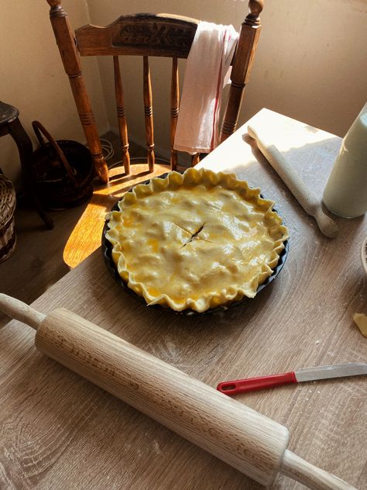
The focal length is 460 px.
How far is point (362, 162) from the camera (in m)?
0.740
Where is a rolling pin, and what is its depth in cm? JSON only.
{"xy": [293, 182], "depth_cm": 86.7}
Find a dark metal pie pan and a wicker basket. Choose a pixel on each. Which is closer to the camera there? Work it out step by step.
Dark metal pie pan: at (166, 308), depth ≈ 67.3 cm
Wicker basket: at (61, 170), depth ≈ 162.7 cm
Compare the depths: 67.3 < 162.7
Answer: dark metal pie pan
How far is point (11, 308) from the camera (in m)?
0.666
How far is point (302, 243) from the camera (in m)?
0.799
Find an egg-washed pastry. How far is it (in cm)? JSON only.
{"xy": [194, 239], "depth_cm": 76.0}
